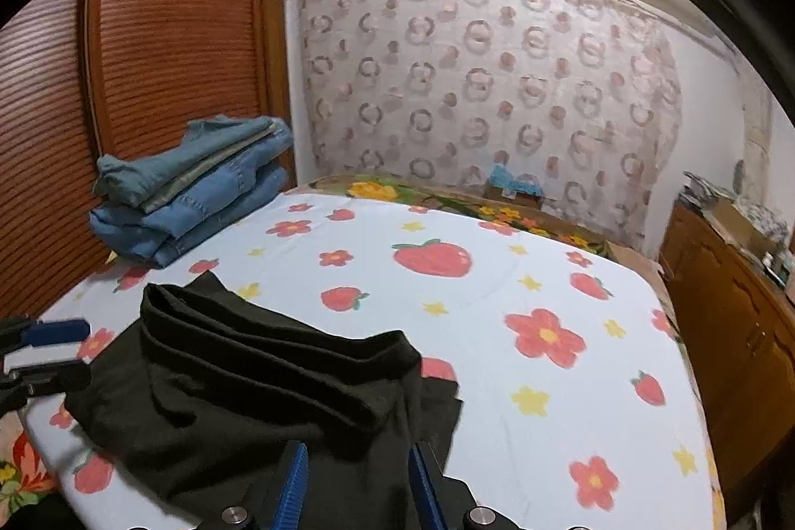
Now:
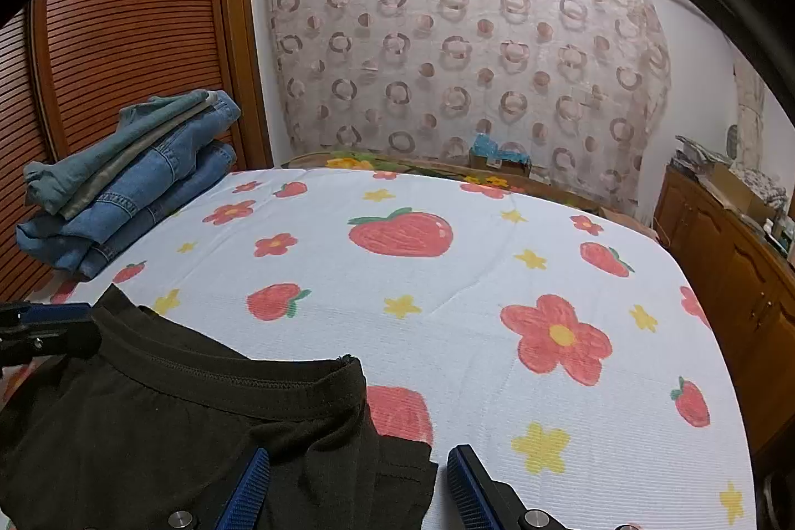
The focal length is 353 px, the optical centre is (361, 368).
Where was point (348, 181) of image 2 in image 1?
[387, 212]
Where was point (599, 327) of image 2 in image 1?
[576, 332]
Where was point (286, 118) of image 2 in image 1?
[314, 137]
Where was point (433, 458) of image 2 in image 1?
[459, 396]
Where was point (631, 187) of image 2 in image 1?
[639, 221]
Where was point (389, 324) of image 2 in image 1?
[427, 320]
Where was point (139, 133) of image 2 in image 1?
[214, 148]
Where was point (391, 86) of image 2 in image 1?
[415, 114]
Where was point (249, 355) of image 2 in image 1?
[327, 332]
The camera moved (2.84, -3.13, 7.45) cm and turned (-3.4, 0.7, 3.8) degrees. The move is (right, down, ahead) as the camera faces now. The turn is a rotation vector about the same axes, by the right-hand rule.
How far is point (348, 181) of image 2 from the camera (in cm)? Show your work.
Same point in image 1: (387, 212)
Lens distortion: too large to triangulate
Estimated depth ≈ 33.0 cm
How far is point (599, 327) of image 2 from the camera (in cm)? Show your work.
Same point in image 1: (576, 332)
Lens distortion: too large to triangulate
Estimated depth ≈ 17.6 cm
